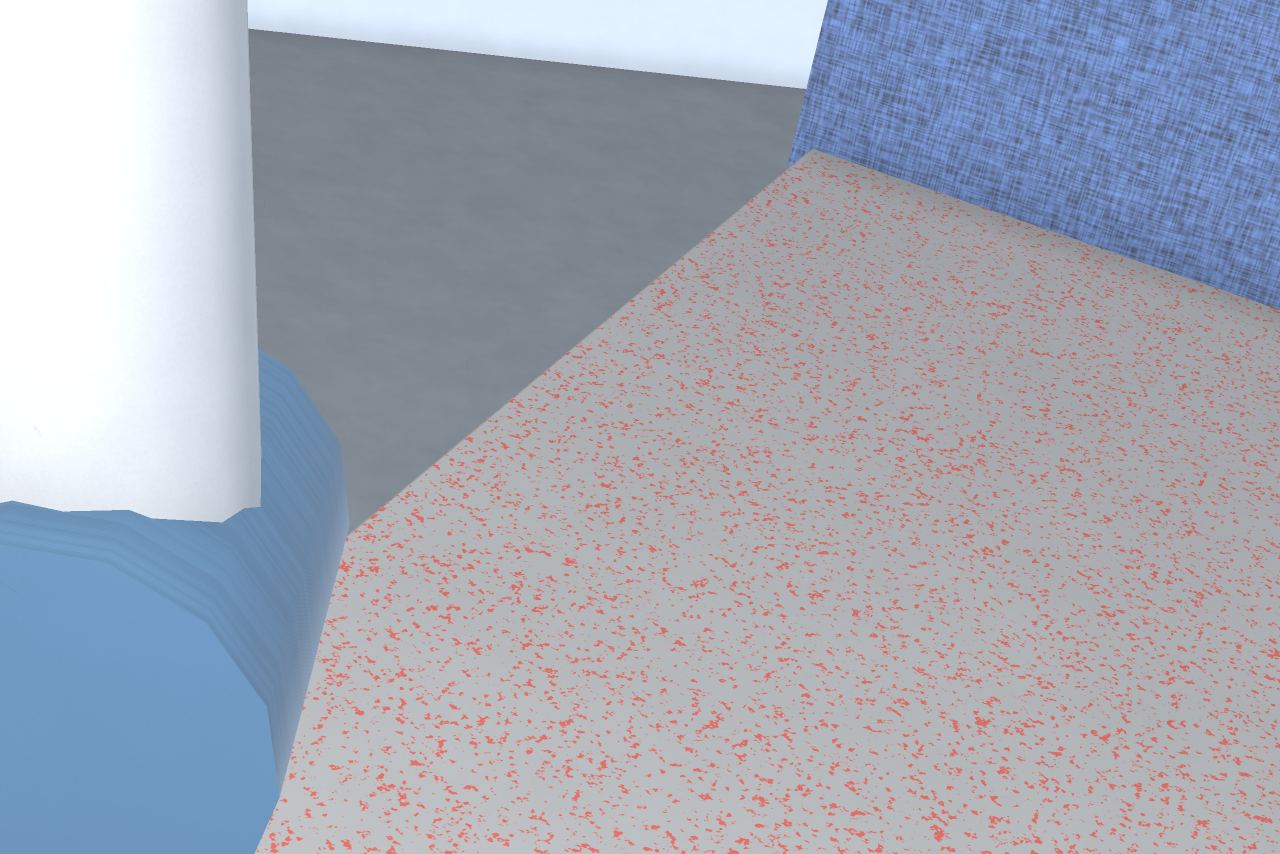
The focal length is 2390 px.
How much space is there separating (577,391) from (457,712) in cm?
24.9

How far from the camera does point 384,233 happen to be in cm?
270.7

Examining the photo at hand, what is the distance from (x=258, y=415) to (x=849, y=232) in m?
0.764

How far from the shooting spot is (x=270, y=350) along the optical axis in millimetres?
2415

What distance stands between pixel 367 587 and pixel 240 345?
0.387 m

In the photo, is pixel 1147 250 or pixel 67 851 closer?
pixel 67 851

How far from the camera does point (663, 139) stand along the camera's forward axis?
312.0 cm

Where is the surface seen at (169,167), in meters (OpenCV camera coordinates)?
(-0.089, -0.049, 0.455)

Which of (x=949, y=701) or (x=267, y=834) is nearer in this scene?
(x=267, y=834)

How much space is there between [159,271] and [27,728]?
0.323 ft

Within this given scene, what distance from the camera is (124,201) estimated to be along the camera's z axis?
451 mm

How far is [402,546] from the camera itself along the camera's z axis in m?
0.899

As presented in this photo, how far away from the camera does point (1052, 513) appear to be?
1022 mm

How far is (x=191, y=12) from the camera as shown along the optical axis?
44.5 centimetres

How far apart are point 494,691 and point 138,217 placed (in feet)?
1.316

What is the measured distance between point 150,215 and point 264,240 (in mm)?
2205

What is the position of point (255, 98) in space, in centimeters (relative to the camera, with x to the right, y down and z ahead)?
(-47.8, -40.8, 297.4)

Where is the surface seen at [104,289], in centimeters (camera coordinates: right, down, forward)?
(-10.3, -2.6, 45.8)

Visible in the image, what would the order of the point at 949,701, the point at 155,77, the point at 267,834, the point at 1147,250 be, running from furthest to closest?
the point at 1147,250, the point at 949,701, the point at 267,834, the point at 155,77

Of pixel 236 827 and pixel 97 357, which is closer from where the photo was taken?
pixel 97 357

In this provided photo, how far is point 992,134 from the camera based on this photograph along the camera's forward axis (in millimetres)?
1294

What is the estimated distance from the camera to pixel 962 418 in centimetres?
108.4

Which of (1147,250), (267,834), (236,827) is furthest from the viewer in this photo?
(1147,250)
